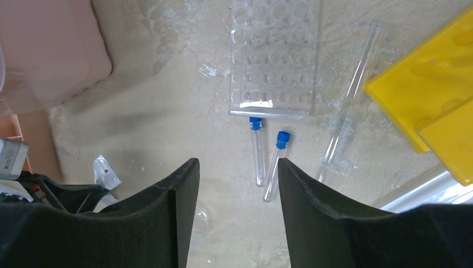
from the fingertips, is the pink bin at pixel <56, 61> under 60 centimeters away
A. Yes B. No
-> A
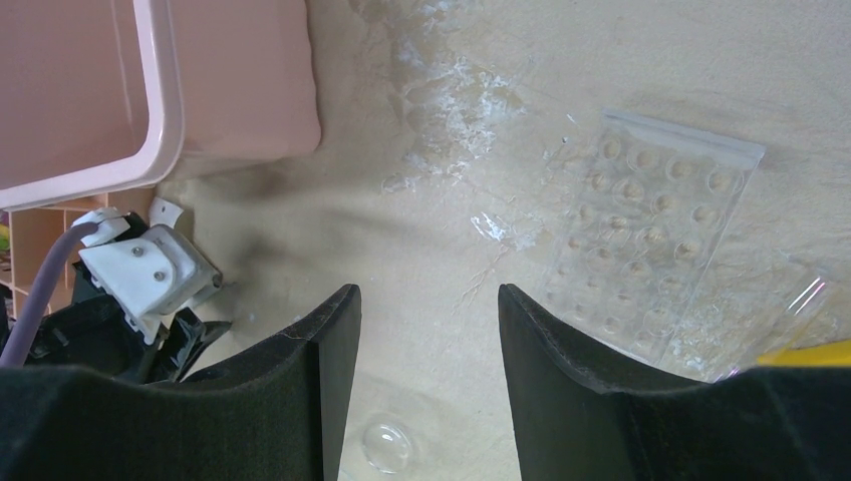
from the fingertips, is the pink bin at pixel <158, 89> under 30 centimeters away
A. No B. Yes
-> B
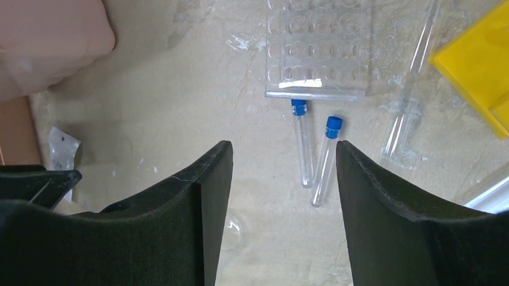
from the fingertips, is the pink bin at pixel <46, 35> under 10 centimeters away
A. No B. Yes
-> A
